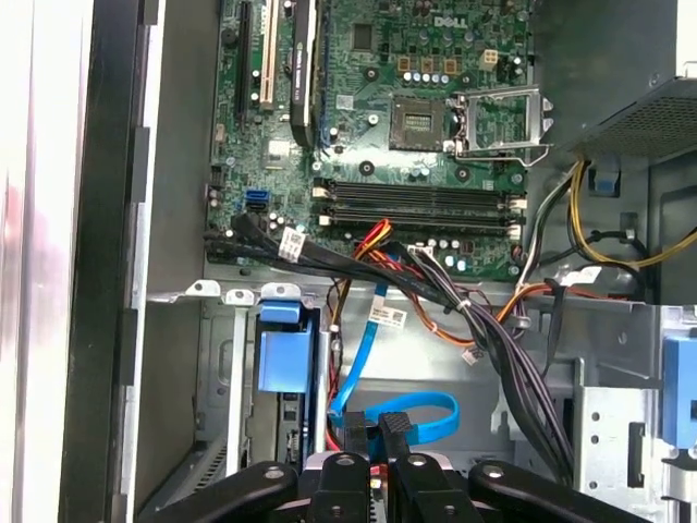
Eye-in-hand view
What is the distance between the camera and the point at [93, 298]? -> 17.2 centimeters
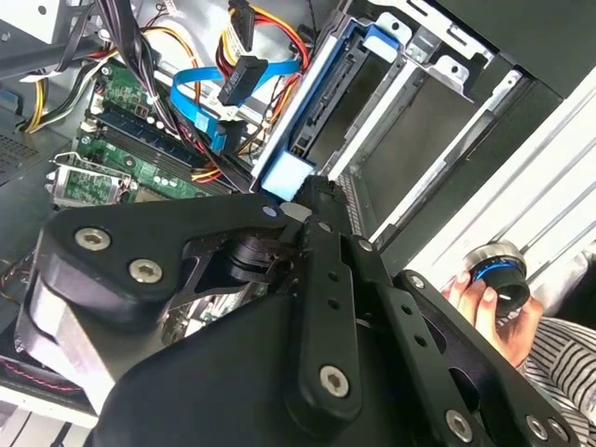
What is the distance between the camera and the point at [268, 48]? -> 31.6 centimeters
